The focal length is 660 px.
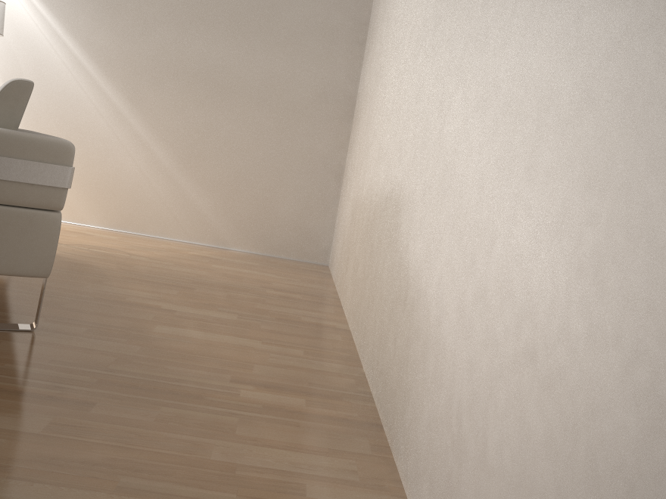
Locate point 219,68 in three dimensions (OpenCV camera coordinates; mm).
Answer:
(-790, -1242, 4451)

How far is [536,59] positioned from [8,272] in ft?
5.02

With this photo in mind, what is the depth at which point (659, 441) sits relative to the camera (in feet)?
1.87

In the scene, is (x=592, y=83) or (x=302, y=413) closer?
(x=592, y=83)

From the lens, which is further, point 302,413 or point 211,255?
point 211,255

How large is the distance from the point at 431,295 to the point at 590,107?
74 centimetres

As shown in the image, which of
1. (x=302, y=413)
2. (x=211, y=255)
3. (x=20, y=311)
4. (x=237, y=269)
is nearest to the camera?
(x=302, y=413)

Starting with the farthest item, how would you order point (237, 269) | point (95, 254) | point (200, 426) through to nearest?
point (237, 269)
point (95, 254)
point (200, 426)

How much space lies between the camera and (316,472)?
57.4 inches

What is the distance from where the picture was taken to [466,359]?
1.13 metres

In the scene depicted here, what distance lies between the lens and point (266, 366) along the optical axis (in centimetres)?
211

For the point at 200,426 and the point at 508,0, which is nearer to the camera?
the point at 508,0

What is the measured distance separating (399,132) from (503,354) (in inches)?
54.7

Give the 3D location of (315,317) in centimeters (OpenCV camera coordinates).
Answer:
(-8, 28, 293)

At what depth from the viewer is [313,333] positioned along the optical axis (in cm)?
263

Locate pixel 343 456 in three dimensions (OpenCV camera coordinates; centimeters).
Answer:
(2, 45, 156)

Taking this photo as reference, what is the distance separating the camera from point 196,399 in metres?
1.74

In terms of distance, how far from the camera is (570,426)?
2.40 feet

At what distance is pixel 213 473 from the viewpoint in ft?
4.50

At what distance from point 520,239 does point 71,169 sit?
1.39m

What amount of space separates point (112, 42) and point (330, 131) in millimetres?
1620

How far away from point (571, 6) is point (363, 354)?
163cm

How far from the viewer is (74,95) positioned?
4419 mm
